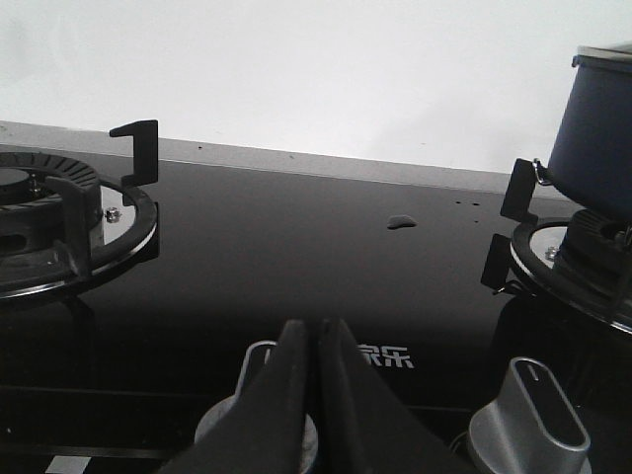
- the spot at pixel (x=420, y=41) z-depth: 0.528 m
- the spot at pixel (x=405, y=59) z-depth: 0.534 m
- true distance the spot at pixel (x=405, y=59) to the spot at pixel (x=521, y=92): 0.141 m
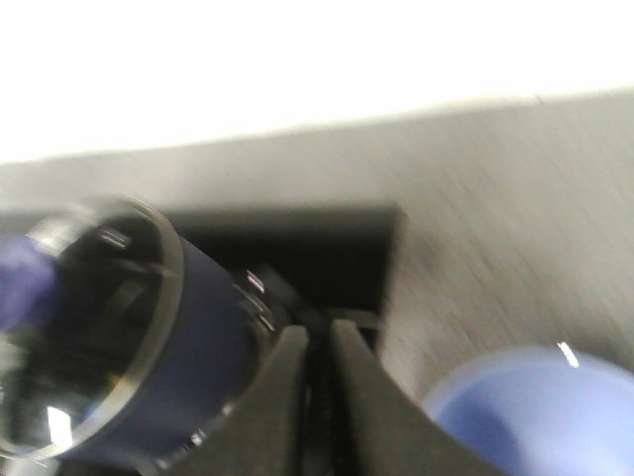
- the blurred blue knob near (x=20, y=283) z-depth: 0.293 m
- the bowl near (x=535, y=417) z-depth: 0.275 m
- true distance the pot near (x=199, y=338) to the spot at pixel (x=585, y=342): 0.247 m
